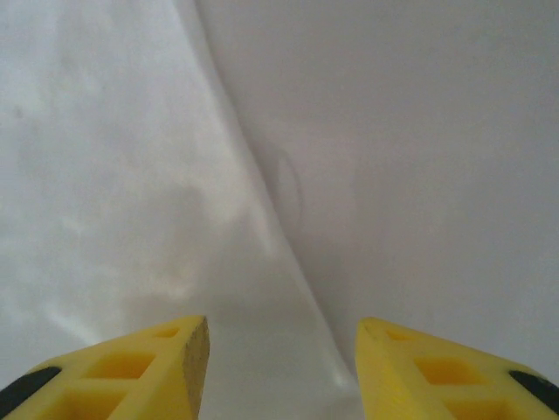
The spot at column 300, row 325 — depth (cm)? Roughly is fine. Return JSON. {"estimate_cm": 11}
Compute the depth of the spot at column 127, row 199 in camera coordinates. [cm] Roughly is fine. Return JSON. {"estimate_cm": 10}
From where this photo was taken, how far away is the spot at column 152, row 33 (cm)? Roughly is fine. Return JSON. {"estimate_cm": 10}
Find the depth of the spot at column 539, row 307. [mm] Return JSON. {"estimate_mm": 126}
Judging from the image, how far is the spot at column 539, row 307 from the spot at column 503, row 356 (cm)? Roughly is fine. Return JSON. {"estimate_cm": 2}
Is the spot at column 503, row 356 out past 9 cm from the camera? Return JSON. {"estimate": true}
